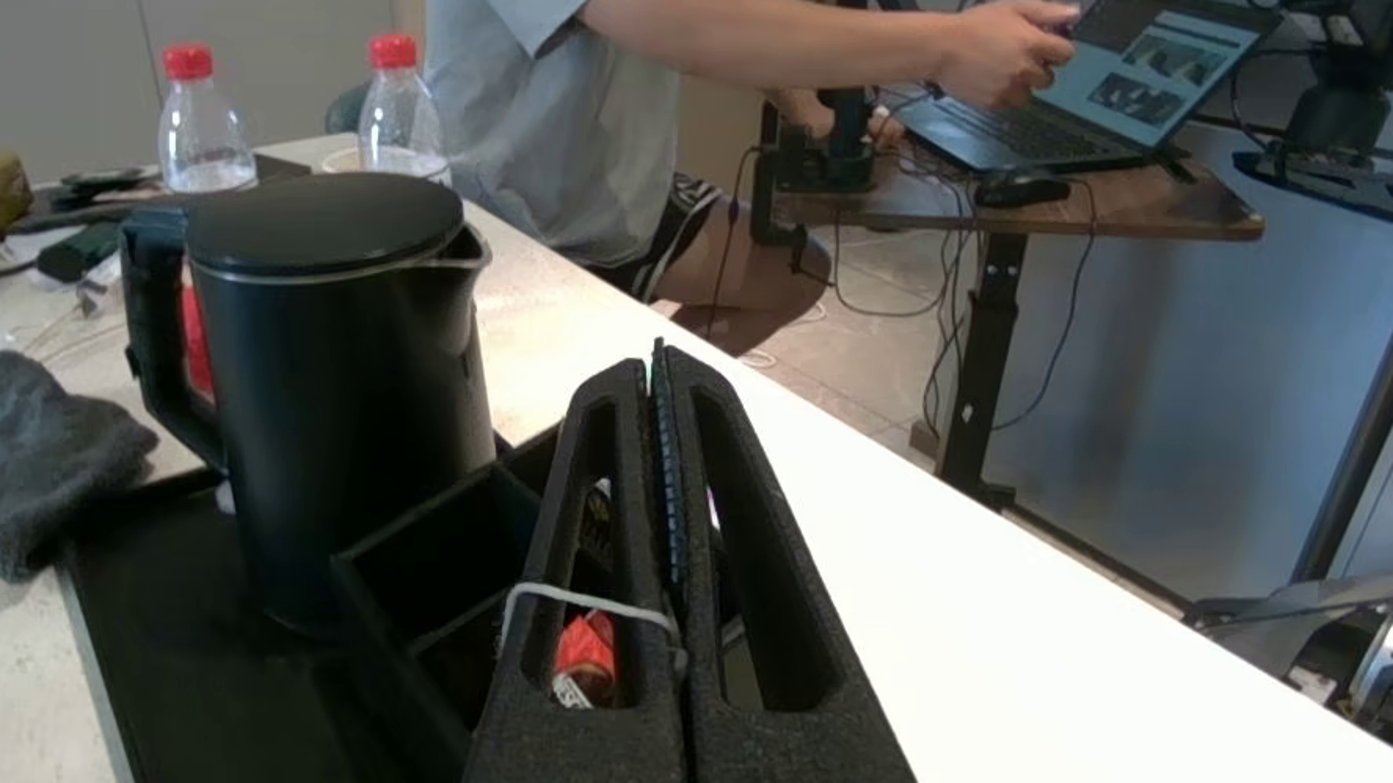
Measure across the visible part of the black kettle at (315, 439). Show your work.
True size ≈ 21.0 cm
Endpoints: (302, 178), (326, 637)
Apparent size = sqrt((326 - 302)^2 + (637 - 178)^2) = 460 px
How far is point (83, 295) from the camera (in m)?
0.83
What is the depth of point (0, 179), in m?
0.97
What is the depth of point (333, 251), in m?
0.40
